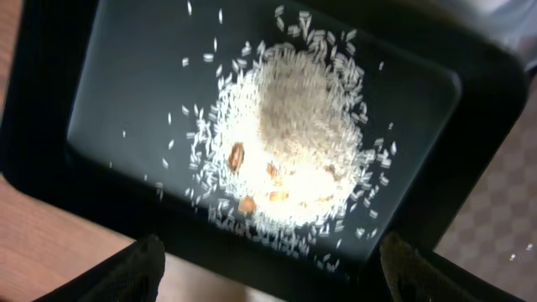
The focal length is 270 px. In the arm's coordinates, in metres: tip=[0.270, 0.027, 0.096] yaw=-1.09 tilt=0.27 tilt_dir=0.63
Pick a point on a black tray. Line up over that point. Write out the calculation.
Black tray: pixel (110, 100)
Spot straight below the gripper: (274, 173)
Offset right in the picture ≈ -0.120 m
Offset up in the picture ≈ 0.050 m
Picture right, in the arm's axes = (cos(yaw), sin(yaw)) = (cos(-1.09), sin(-1.09)) = (0.462, -0.887)
Picture up, in the arm's axes = (-sin(yaw), cos(yaw)) = (0.887, 0.462)
Move = offset right · picture right + offset up · picture up = -0.120 · (0.462, -0.887) + 0.050 · (0.887, 0.462) = (-0.011, 0.130) m
Goal = tip + move = (0.270, 0.027) + (-0.011, 0.130) = (0.259, 0.157) m
Distance to move = √((-0.011)² + 0.130²) = 0.130 m
Already lined up (within 0.02 m)? 0.130 ≥ 0.02, so no
